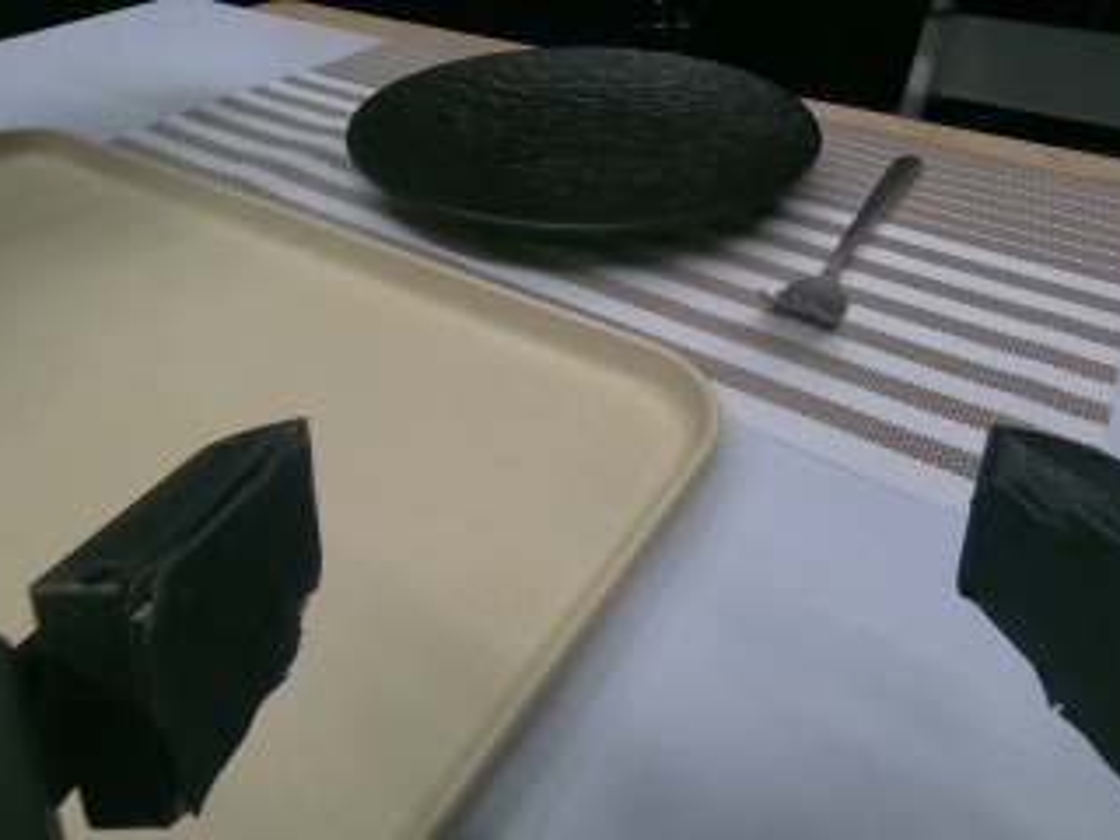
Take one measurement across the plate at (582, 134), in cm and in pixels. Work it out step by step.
True size ≈ 20.3 cm
Opposite edges: (348, 141), (820, 141)
Apparent size = 820 - 348 = 472 px
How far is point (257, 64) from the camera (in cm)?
47.6
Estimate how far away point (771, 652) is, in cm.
16.9
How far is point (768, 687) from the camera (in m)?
0.163
